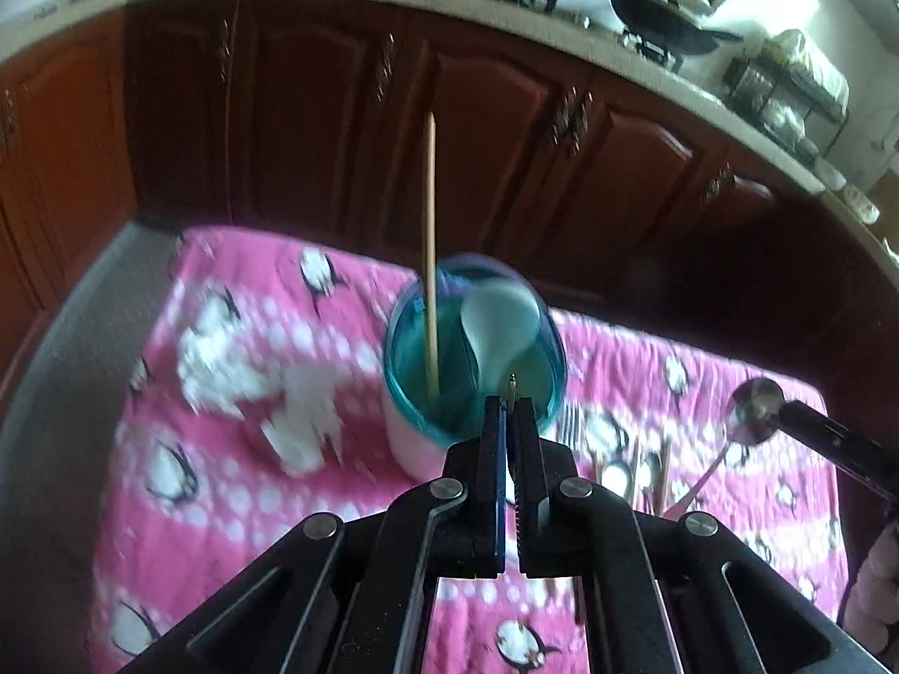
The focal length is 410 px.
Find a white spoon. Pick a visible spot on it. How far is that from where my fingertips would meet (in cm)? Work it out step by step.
Where the fingertips would meet: at (504, 420), depth ≈ 13.1 cm
White spoon: at (501, 323), depth ≈ 28.4 cm
Ahead = object depth − fingertip depth = 28.4 − 13.1 = 15.3 cm
Right of the fingertips ≈ -0.2 cm
Down from the fingertips ≈ -2.9 cm
Distance = √(ahead² + right² + down²) = √(15.3² + (-0.2)² + (-2.9)²) = 15.6 cm
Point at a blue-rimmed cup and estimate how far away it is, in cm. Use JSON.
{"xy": [475, 362], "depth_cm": 28.3}
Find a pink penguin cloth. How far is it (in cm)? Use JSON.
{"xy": [249, 346], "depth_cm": 28.5}
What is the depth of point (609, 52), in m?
0.680
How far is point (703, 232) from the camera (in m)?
1.031
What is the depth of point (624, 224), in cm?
101.6
